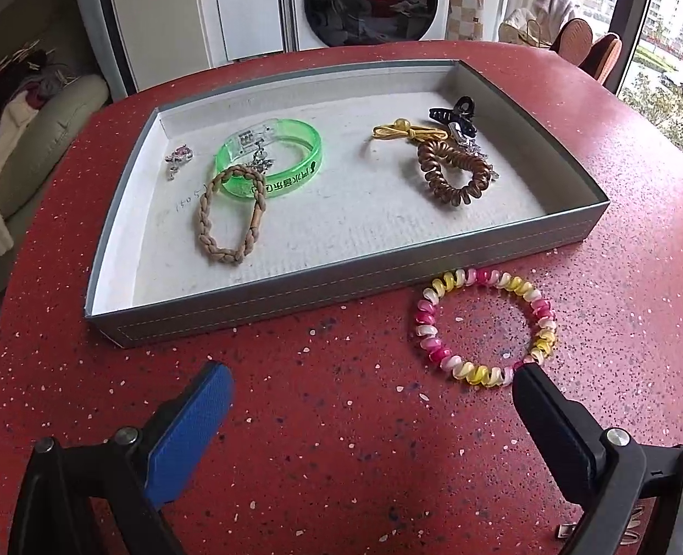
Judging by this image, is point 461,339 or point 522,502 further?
point 461,339

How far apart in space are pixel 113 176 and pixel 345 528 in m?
0.32

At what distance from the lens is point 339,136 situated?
0.785ft

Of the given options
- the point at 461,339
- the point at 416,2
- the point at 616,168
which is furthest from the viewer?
the point at 416,2

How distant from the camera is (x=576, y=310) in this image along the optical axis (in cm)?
15.3

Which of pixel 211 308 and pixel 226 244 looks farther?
pixel 226 244

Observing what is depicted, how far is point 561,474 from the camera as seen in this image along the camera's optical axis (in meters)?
0.06

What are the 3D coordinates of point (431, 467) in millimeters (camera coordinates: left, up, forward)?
(-35, -78, 120)

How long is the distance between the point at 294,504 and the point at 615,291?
207mm

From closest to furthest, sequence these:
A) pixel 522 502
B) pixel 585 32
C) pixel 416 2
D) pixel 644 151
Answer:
1. pixel 522 502
2. pixel 644 151
3. pixel 585 32
4. pixel 416 2

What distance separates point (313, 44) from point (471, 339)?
4.120 feet

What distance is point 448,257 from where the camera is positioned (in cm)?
15.1

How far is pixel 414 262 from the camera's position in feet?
0.48

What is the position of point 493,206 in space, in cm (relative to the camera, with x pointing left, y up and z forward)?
(-9.4, 4.4, 19.4)

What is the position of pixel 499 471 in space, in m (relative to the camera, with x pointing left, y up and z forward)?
(-0.064, -0.083, 0.115)

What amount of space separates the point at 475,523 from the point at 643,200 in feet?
0.93

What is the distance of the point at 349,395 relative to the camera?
0.14m

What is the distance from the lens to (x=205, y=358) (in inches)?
6.01

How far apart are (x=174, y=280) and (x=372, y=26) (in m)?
1.25

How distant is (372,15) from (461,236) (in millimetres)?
1234

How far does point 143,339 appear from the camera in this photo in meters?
0.15

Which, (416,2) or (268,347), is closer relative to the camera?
(268,347)

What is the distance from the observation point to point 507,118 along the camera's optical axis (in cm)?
22.5
